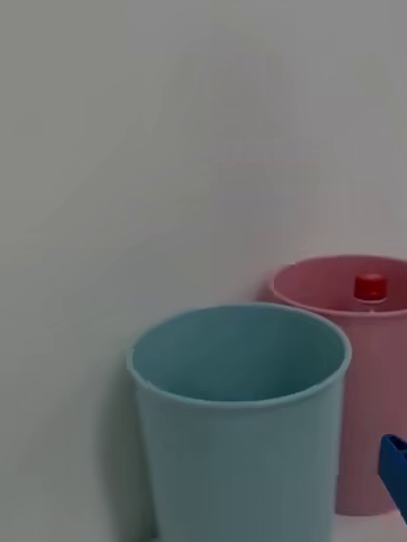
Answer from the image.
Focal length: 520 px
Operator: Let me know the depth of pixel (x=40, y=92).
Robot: Roughly 34.4 centimeters
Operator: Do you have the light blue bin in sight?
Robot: Yes
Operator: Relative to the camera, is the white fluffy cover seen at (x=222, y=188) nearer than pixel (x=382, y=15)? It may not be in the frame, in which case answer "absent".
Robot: absent
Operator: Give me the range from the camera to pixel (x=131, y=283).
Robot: Roughly 42.2 centimeters
